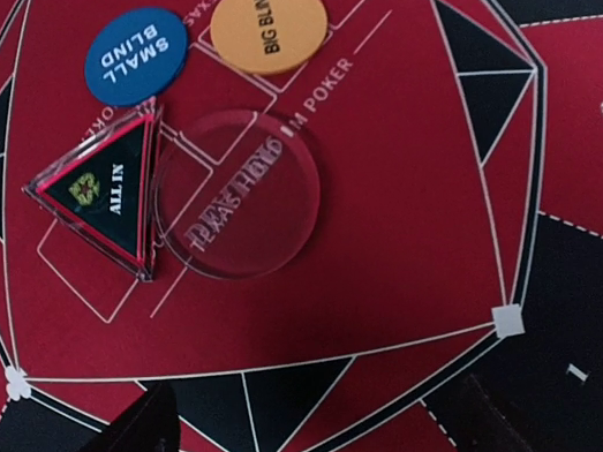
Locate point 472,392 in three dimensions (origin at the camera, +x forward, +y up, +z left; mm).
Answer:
(86, -42, -42)

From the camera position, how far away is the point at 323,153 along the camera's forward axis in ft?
0.47

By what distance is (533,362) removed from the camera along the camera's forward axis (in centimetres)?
13.4

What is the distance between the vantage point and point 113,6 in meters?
0.15

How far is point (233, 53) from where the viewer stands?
14.8cm

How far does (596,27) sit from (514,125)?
0.09 metres

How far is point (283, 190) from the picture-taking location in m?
0.14

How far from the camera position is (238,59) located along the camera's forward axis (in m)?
0.15

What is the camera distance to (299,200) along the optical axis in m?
0.14

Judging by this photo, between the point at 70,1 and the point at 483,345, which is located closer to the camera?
the point at 483,345

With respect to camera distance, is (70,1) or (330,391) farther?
(70,1)

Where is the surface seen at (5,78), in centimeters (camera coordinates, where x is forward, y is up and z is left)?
(15.2, 7.1, 15.0)

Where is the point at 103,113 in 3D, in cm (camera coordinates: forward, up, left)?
(14.8, 4.6, 8.3)

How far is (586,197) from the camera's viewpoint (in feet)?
0.46

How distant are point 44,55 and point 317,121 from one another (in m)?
0.14

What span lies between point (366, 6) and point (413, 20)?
0.02 meters

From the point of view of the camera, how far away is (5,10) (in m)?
0.16

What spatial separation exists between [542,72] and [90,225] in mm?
203

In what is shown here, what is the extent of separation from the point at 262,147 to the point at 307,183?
0.02 metres

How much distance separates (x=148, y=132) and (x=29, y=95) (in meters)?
0.07
